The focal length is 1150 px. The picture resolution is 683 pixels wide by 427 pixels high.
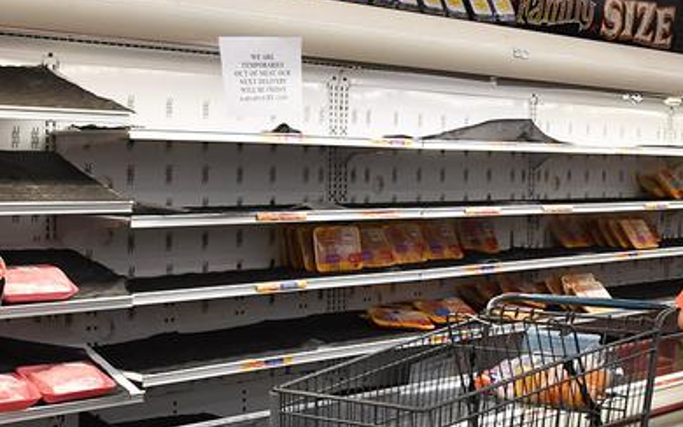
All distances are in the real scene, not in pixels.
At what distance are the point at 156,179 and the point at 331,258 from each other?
2.65ft

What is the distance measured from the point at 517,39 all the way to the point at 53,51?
2.15 metres

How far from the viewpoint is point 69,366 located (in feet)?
13.0

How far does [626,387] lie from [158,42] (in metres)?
2.07

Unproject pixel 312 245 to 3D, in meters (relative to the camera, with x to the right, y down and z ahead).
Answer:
(-0.12, 0.14, 5.12)

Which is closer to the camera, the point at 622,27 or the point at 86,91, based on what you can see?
the point at 86,91

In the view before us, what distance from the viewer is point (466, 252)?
5.89m

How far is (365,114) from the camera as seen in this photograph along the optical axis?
534 cm

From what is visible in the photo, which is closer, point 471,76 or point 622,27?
point 471,76

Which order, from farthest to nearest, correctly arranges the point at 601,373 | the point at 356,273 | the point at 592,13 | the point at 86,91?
the point at 592,13 → the point at 356,273 → the point at 86,91 → the point at 601,373

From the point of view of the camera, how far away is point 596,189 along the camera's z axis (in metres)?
7.07

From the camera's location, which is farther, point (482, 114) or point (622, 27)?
point (622, 27)

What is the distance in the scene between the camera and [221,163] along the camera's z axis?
505 cm

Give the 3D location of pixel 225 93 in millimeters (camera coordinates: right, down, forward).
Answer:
(-393, -412, 4119)

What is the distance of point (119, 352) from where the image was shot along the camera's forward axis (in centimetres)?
458

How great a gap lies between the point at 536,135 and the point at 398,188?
753 mm

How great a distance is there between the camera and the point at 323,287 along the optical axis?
492 centimetres

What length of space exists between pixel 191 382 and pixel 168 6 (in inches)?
66.0

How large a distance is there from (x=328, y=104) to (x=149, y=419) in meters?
1.57

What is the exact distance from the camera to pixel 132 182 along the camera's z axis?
4.76 m

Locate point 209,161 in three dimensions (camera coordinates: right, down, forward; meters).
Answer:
(-0.55, -0.21, 5.01)

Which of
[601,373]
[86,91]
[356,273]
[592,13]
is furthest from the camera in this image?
[592,13]

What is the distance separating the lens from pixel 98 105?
3893 millimetres
